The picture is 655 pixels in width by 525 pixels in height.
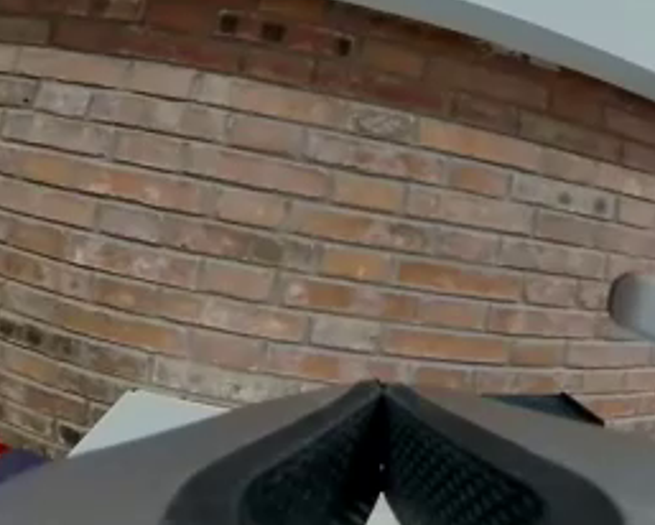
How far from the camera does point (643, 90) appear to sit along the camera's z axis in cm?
52.6

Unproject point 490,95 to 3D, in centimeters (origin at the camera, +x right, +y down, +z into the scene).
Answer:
(28.2, -28.6, 58.5)

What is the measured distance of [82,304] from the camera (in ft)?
2.026

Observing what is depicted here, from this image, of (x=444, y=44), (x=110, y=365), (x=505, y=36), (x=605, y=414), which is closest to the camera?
(x=505, y=36)

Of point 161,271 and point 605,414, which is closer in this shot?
point 161,271

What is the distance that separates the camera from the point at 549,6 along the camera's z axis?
1.401ft

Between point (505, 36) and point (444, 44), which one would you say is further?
point (444, 44)

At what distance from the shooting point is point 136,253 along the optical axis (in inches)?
23.93

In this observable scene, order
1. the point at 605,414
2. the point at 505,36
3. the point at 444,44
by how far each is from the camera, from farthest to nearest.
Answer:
the point at 605,414 > the point at 444,44 > the point at 505,36

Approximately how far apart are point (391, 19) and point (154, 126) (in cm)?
43.4

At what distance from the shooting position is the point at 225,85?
0.572m

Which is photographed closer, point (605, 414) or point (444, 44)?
point (444, 44)

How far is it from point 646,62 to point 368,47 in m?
0.474

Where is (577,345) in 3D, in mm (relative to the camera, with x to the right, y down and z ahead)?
(480, 179, 666)

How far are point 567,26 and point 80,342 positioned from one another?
0.940m

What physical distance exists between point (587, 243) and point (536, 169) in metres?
0.183

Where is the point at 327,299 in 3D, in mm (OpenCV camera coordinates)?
(-1, 60, 629)

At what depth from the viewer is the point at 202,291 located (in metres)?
0.621

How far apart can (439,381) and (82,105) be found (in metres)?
0.772

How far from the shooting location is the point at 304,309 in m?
0.630

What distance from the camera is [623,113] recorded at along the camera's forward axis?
1.955ft

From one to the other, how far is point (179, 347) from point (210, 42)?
1.652 feet

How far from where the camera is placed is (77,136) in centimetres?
57.7
